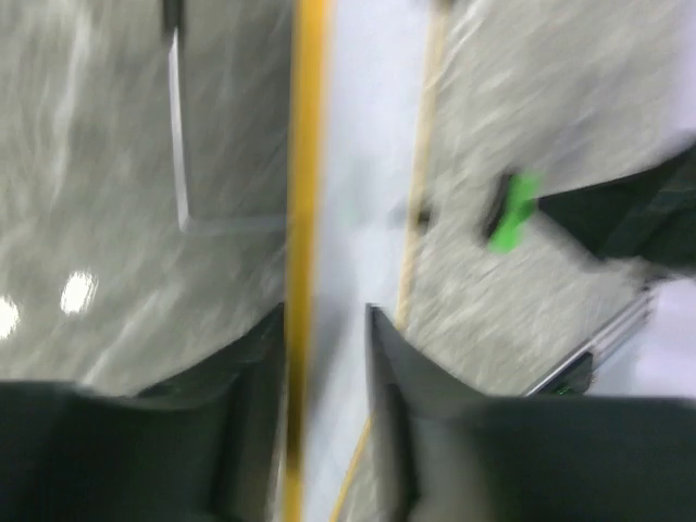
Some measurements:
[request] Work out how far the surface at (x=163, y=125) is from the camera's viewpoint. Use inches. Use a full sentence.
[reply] From the viewpoint of this photo, the surface at (x=163, y=125) is 8.7 inches away.
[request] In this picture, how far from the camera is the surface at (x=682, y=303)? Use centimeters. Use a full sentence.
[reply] Looking through the camera, the surface at (x=682, y=303) is about 68.3 centimeters away.
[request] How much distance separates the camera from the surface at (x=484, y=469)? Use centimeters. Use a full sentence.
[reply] In this image, the depth of the surface at (x=484, y=469) is roughly 3.2 centimeters.
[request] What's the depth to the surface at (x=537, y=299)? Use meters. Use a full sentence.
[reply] The estimated depth of the surface at (x=537, y=299) from the camera is 0.493 meters.
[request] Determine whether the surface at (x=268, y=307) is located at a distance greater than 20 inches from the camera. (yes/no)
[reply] no
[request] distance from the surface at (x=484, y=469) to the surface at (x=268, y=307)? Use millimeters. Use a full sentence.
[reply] From the surface at (x=484, y=469) to the surface at (x=268, y=307) it is 265 millimeters.
